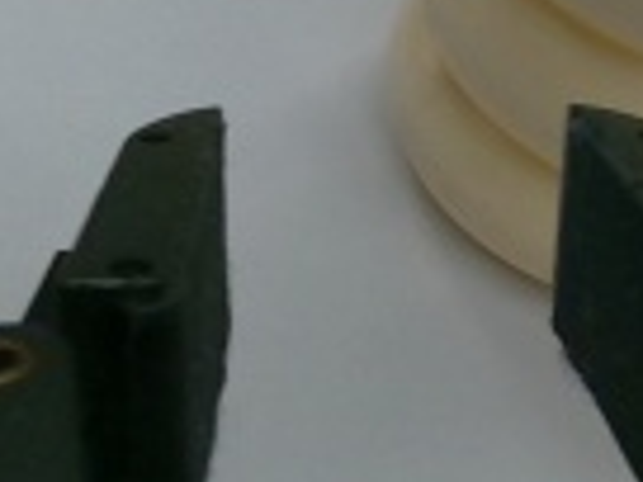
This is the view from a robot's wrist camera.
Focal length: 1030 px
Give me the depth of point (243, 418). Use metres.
Point (243, 418) sits about 0.190 metres away.
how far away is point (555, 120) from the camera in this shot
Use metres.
Roughly 0.176 metres.
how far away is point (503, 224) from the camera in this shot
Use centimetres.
I'd estimate 20.1 centimetres.
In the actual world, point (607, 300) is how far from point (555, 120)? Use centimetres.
I'd say 8.9 centimetres.
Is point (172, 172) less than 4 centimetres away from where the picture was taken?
no
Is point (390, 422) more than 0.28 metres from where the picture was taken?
no
